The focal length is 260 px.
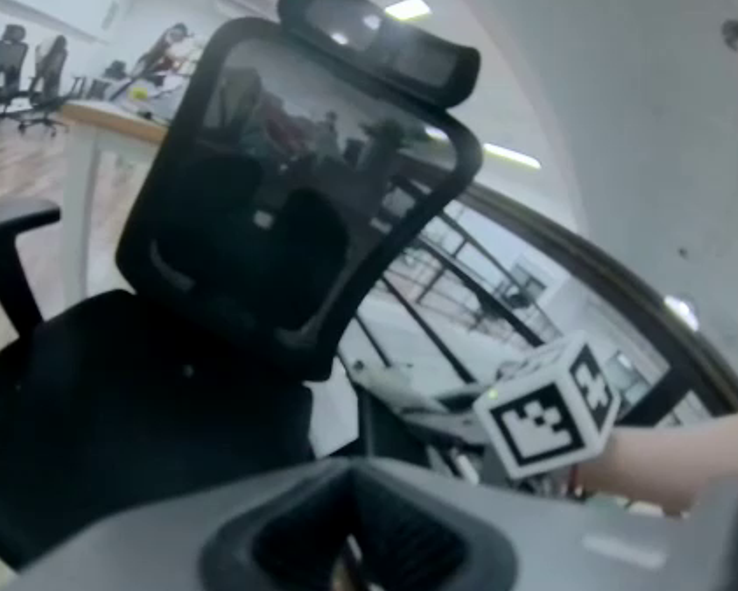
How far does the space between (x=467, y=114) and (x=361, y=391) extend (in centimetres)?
533.5

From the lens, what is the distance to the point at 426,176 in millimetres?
429

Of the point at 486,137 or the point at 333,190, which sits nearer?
the point at 333,190

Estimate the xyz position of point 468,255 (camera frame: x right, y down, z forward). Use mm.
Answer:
(1364, -566, 3543)

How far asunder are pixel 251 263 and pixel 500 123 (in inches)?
191.29

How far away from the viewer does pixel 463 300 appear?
3.077m

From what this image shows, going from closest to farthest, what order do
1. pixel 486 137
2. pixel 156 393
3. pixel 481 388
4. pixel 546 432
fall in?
pixel 546 432, pixel 481 388, pixel 156 393, pixel 486 137

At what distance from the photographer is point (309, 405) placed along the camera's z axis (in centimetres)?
46.3

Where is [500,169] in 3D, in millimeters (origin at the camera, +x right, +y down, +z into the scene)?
(2458, -2397, 4576)

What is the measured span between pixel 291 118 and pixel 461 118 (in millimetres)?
5244

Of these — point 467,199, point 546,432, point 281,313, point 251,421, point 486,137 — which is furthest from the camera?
point 486,137

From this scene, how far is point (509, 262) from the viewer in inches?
176.83

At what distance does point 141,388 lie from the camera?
28.7 cm

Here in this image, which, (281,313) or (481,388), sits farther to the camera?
(281,313)

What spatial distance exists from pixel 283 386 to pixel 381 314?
1677 millimetres

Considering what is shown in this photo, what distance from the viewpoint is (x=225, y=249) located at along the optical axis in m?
0.399

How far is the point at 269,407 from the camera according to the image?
40.7cm

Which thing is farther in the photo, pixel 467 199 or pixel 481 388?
pixel 467 199

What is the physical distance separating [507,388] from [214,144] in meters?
0.499

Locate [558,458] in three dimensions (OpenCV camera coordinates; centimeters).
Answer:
(12.7, 10.2, 13.4)

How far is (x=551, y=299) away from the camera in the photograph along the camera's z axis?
14.055 feet

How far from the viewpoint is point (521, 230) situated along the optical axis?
59.1cm

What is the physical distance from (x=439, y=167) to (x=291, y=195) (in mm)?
247
